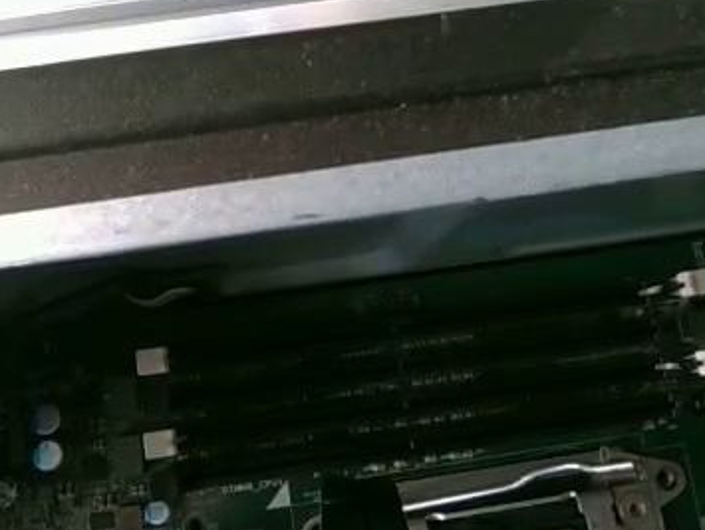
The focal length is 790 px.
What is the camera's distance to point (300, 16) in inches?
9.99

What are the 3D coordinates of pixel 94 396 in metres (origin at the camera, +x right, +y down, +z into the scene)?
(-0.070, 0.035, 0.213)

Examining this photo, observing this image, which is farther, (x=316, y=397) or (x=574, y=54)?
(x=316, y=397)

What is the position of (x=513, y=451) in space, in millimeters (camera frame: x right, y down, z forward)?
(43, 49, 216)

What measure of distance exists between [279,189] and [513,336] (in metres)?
0.159

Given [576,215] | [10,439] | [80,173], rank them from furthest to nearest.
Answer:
1. [10,439]
2. [576,215]
3. [80,173]

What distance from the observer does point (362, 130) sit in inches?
2.88

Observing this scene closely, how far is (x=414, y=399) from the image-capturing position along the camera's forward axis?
0.708 ft

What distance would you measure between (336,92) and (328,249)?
12.6 centimetres

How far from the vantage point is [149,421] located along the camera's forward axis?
19.5 centimetres

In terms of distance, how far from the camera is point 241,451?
0.212 metres

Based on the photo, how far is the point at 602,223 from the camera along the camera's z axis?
0.199 m

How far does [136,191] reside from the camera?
71 mm

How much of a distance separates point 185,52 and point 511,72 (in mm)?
31

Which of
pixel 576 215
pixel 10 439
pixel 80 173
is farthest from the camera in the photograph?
pixel 10 439

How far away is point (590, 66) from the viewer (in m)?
0.074

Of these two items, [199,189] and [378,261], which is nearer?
[199,189]

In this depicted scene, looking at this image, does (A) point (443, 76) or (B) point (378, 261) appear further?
(B) point (378, 261)

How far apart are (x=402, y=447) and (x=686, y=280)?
0.086 meters

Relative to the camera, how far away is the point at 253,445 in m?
0.212

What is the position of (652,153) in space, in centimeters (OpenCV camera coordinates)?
(2.8, -1.1, 7.5)

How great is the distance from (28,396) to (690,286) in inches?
7.02
